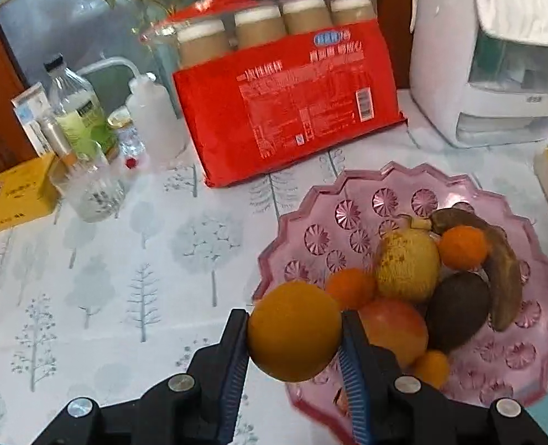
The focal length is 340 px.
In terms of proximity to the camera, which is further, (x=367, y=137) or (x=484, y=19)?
(x=367, y=137)

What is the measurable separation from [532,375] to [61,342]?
0.478 meters

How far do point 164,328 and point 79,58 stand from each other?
469 millimetres

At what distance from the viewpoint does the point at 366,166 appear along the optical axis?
434mm

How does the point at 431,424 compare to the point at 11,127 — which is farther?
the point at 11,127

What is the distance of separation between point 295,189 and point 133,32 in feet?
1.233

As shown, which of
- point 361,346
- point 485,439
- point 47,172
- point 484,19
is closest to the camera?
point 485,439

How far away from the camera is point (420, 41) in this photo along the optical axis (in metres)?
0.402

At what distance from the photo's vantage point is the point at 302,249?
0.310 m

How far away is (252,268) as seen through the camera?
1.182 ft

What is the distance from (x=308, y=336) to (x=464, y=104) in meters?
0.395

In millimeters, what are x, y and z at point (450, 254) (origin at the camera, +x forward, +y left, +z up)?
(261, -150, -26)

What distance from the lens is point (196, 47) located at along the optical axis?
33.5cm

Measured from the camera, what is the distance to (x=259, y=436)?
25.4 cm

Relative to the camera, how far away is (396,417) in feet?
0.224

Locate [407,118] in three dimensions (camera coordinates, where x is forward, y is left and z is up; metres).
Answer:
(0.463, -0.197, 0.157)

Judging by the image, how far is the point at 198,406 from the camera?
0.075 meters

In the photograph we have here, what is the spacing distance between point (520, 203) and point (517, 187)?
0.030 metres

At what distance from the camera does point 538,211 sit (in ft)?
1.161

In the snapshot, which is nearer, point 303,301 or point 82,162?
point 303,301

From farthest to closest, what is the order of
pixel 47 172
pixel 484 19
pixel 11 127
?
pixel 11 127 > pixel 47 172 > pixel 484 19

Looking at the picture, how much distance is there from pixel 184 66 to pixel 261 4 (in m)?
0.118

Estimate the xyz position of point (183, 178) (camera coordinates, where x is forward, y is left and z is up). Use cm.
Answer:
(46.1, 12.6, 6.1)
